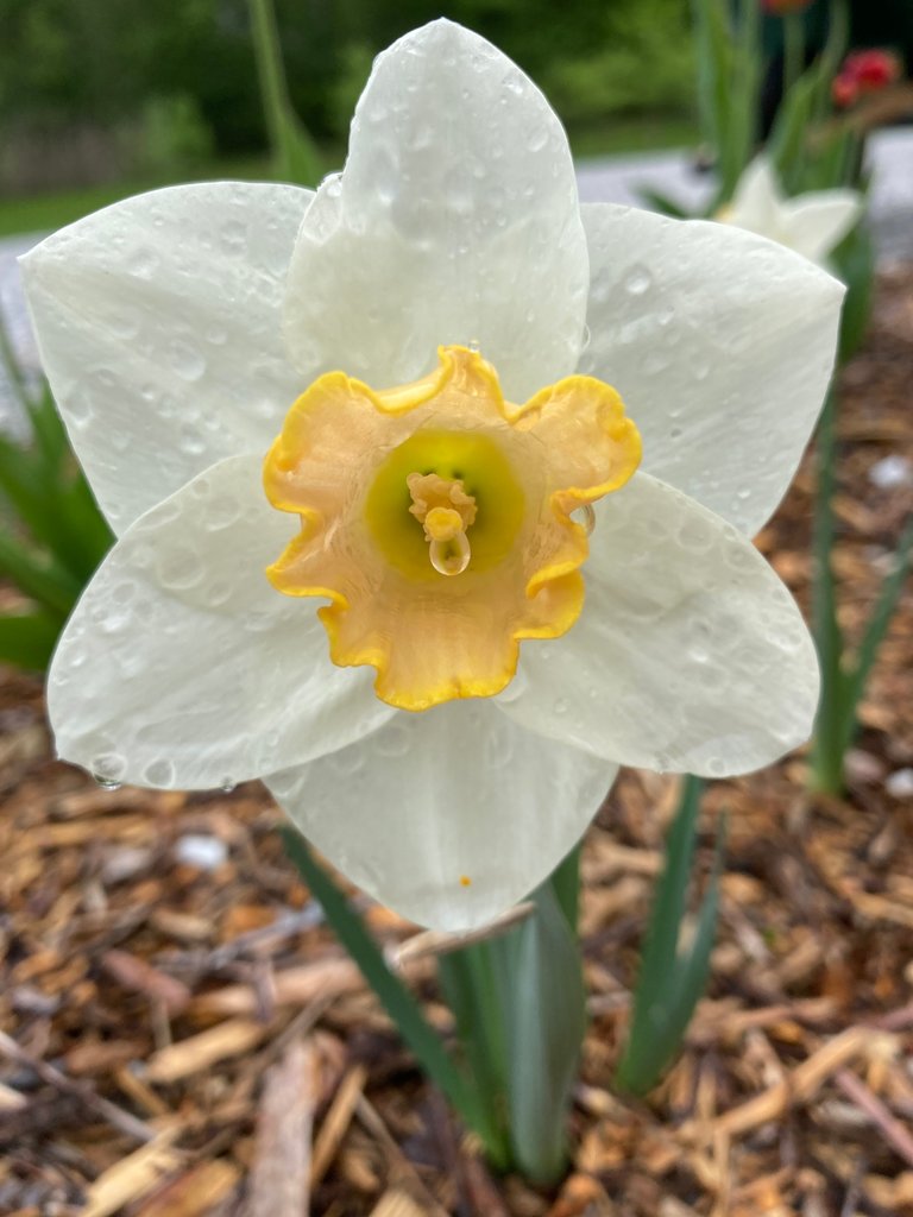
<question>From where this photo was taken, how far away is the spot at pixel (597, 719)?
A. 87.3 centimeters B. 184.3 centimeters C. 19.6 centimeters D. 41.3 centimeters</question>
<answer>C. 19.6 centimeters</answer>
<question>Tell me how far into the scene the white petal seen at (444, 225) sits, measured from the camera.
A. 36.5 centimeters B. 69.4 centimeters C. 131.9 centimeters D. 19.2 centimeters</question>
<answer>D. 19.2 centimeters</answer>
<question>How far is the spot at pixel (442, 749) from where the picture was taken?
A. 29.7 centimeters B. 20.3 centimeters</question>
<answer>B. 20.3 centimeters</answer>
<question>What's the 3D distance the white petal seen at (444, 225) to the spot at pixel (359, 357)?
A. 3.5 centimeters B. 6.8 centimeters C. 1.8 centimeters</question>
<answer>C. 1.8 centimeters</answer>
<question>I need the actual distance from the spot at pixel (422, 231) to the spot at pixel (442, 749), not the on-screen one.
A. 1.8 centimeters B. 2.7 centimeters C. 6.0 centimeters D. 4.1 centimeters</question>
<answer>C. 6.0 centimeters</answer>
<question>Say the depth of the spot at pixel (422, 231).
A. 19.2 centimeters B. 12.7 centimeters C. 8.3 centimeters</question>
<answer>A. 19.2 centimeters</answer>
<question>What's the camera depth reading for the spot at pixel (359, 357)?
A. 19.5 centimeters B. 27.3 centimeters</question>
<answer>A. 19.5 centimeters</answer>
